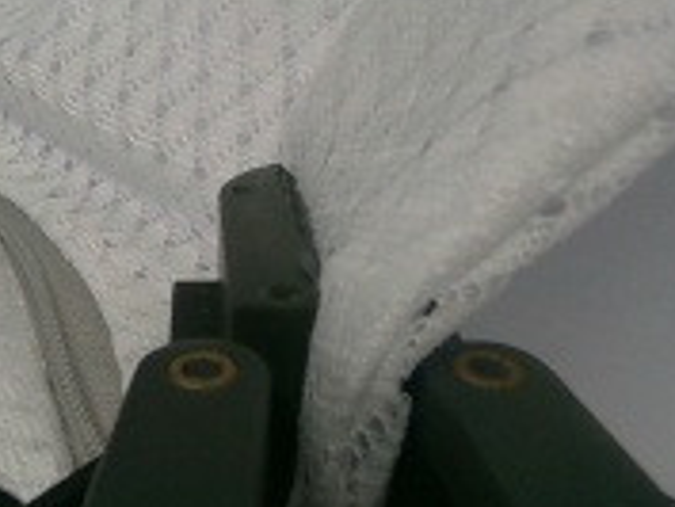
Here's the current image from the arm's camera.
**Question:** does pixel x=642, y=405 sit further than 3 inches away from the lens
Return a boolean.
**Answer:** True

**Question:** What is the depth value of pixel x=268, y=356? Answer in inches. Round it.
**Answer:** 3 inches.

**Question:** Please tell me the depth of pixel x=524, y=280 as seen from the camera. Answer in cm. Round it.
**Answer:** 12 centimeters.

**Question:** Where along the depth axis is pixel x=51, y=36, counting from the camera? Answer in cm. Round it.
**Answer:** 18 centimeters.

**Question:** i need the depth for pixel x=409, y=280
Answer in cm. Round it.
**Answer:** 8 centimeters.

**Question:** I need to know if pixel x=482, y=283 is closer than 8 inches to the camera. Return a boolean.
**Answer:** True

